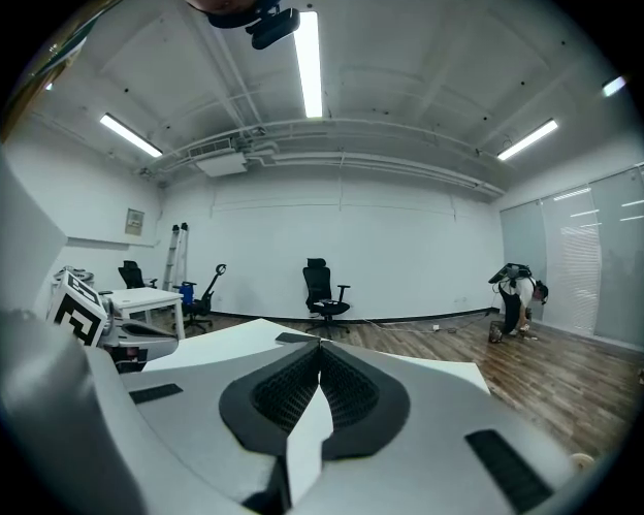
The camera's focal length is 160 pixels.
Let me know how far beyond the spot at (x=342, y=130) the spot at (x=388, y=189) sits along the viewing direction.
51 centimetres.
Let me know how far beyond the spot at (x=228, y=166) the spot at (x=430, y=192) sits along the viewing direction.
38 centimetres.
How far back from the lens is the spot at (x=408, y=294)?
The depth is 261 centimetres.
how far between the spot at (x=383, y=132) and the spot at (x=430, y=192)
approx 151 centimetres
